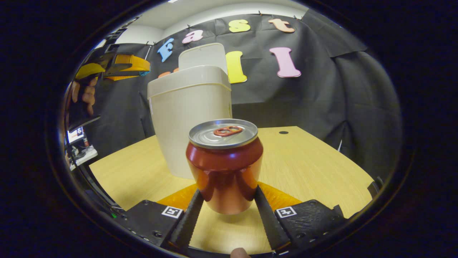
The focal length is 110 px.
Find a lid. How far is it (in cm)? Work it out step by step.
Pixel: (222, 133)
Edges: (189, 133), (257, 133)
Size in the image = 257 − 189 = 68 px
Actual size ≈ 5.3 cm
Depth = focal length × actual size / size in the image = 110 × 5.3 / 68 = 8.6 cm
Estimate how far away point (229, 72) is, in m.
0.679
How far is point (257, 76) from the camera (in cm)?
63.6
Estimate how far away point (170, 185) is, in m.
0.244
